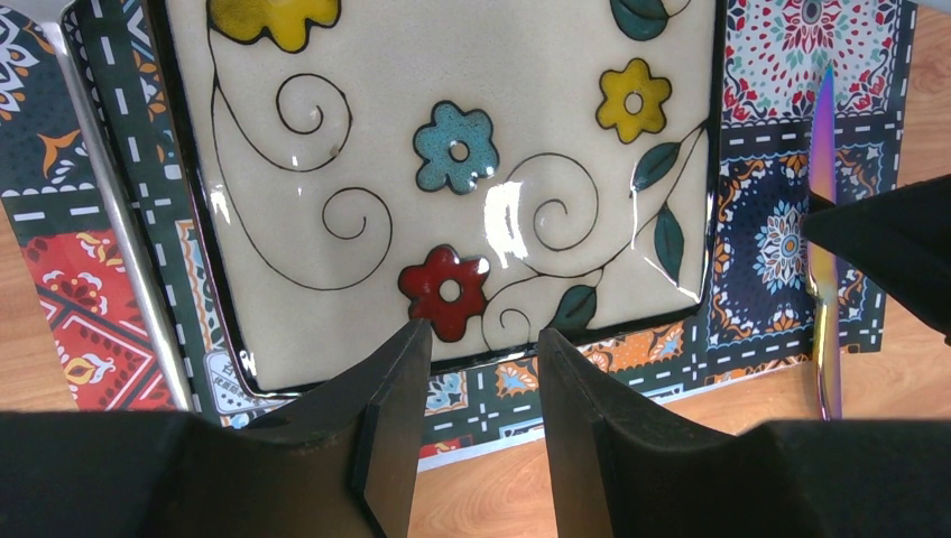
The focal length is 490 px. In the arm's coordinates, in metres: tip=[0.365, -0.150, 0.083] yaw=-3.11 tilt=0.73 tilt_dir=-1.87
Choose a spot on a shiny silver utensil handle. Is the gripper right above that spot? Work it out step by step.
Shiny silver utensil handle: pixel (130, 244)
Where the gripper would land: (445, 293)
Gap right in the image ≈ -0.115 m
Gap up in the image ≈ 0.023 m
Image right, in the arm's axes = (cos(yaw), sin(yaw)) = (cos(-3.11), sin(-3.11)) = (-1.000, -0.032)
Image up, in the arm's axes = (-sin(yaw), cos(yaw)) = (0.032, -1.000)
Move = gap right × image right + gap up × image up = -0.115 × (-1.000, -0.032) + 0.023 × (0.032, -1.000) = (0.116, -0.019) m
New position = tip + move = (0.365, -0.150) + (0.116, -0.019) = (0.481, -0.169) m
Length of the move = √(0.116² + (-0.019)²) = 0.118 m
Lined up (within 0.02 m)? 0.118 ≥ 0.02, so no
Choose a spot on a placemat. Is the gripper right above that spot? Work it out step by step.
Placemat: pixel (774, 235)
Where the gripper would land: (445, 293)
Gap right in the image ≈ 0.182 m
Gap up in the image ≈ 0.021 m
Image right, in the arm's axes = (cos(yaw), sin(yaw)) = (cos(-3.11), sin(-3.11)) = (-1.000, -0.032)
Image up, in the arm's axes = (-sin(yaw), cos(yaw)) = (0.032, -1.000)
Move = gap right × image right + gap up × image up = 0.182 × (-1.000, -0.032) + 0.021 × (0.032, -1.000) = (-0.181, -0.027) m
New position = tip + move = (0.365, -0.150) + (-0.181, -0.027) = (0.184, -0.177) m
Length of the move = √((-0.181)² + (-0.027)²) = 0.183 m
Lined up (within 0.02 m)? 0.183 ≥ 0.02, so no
